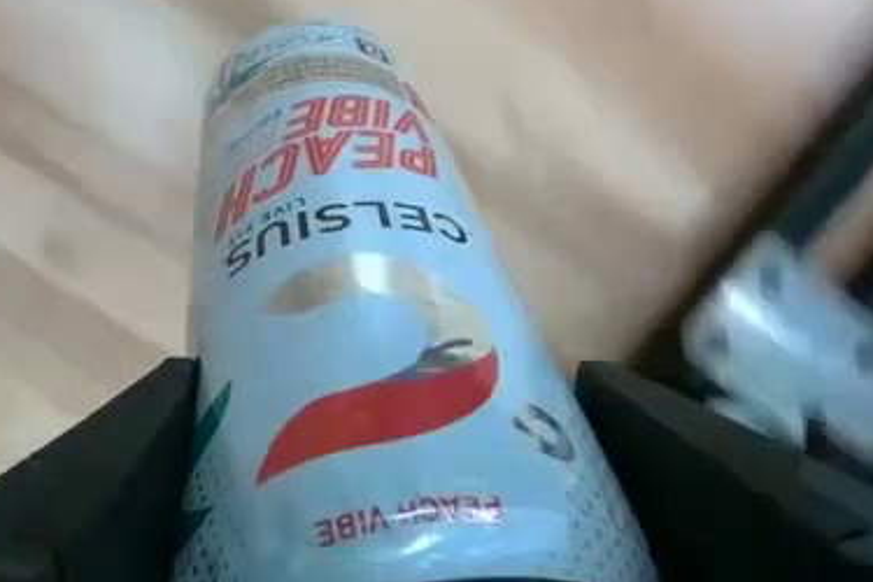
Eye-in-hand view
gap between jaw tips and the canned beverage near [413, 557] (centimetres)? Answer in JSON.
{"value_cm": 4.5}

